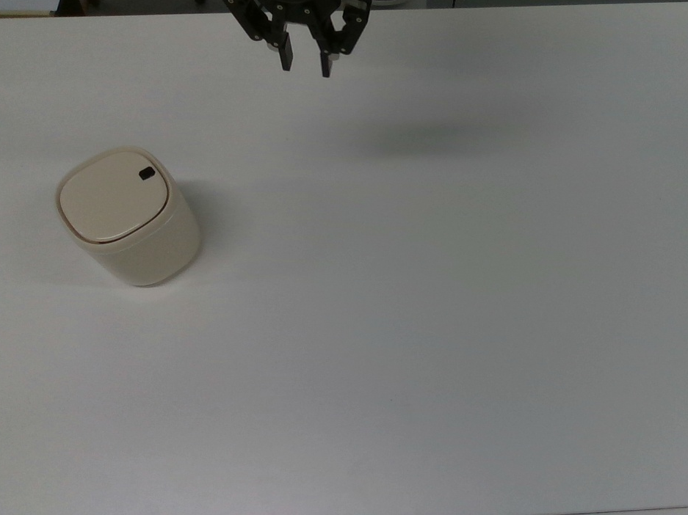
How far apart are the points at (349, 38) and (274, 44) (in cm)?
7.9
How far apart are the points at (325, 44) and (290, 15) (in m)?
0.04
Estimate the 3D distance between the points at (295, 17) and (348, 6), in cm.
5.3
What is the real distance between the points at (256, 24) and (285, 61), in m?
0.05
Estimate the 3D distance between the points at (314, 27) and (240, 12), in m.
0.07
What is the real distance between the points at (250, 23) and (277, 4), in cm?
5.2
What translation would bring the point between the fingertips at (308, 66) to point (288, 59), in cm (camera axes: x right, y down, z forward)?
-1.9, -0.5, -0.5
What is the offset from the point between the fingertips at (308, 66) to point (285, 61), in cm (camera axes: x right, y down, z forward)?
-1.9, 0.0, -1.9
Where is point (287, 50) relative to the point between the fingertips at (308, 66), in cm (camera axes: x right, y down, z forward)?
-1.8, -1.2, -1.6
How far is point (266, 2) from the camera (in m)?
0.61
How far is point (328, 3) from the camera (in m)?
0.60
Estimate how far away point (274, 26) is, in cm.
62.5
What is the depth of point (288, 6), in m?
0.61
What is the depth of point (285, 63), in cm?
68.5
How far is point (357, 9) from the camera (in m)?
0.61
